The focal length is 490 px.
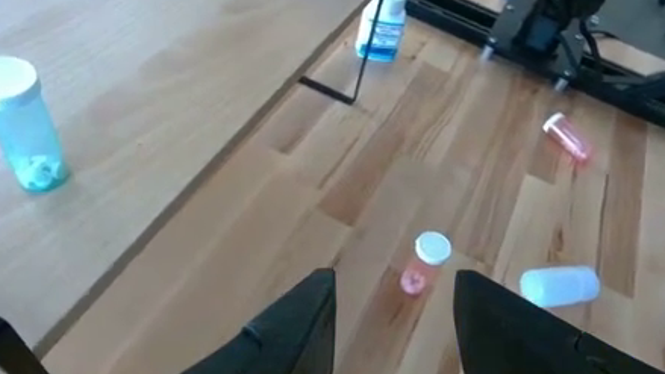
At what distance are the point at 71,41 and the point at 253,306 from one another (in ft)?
0.72

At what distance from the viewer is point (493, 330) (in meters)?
0.08

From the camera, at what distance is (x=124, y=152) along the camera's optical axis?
267 millimetres

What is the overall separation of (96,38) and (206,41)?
0.07 metres

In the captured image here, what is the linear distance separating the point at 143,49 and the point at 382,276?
0.25 meters

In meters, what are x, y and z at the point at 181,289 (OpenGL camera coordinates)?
(-0.115, -0.079, -0.378)

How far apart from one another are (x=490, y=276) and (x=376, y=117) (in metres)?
0.21

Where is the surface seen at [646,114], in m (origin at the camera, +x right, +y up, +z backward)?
(0.411, 0.096, -0.621)

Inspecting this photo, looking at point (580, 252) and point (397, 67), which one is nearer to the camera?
point (580, 252)

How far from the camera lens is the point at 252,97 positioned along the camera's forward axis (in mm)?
309

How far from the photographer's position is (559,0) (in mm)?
594

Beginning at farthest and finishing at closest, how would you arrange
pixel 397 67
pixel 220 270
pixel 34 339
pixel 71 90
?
1. pixel 397 67
2. pixel 220 270
3. pixel 71 90
4. pixel 34 339

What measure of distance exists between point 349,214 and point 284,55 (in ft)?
0.54

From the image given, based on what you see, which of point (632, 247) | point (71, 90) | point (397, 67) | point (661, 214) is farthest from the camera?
point (397, 67)

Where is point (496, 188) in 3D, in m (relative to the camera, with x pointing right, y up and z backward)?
(0.170, -0.002, -0.502)

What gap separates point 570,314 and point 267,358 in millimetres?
424

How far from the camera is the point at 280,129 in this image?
50.6cm

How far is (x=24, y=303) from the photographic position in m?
0.21

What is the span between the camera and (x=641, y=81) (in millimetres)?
614

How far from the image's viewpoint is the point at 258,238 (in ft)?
1.37

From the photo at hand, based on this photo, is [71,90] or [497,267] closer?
[71,90]

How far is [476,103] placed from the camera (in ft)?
1.93

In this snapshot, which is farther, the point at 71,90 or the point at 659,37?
the point at 659,37
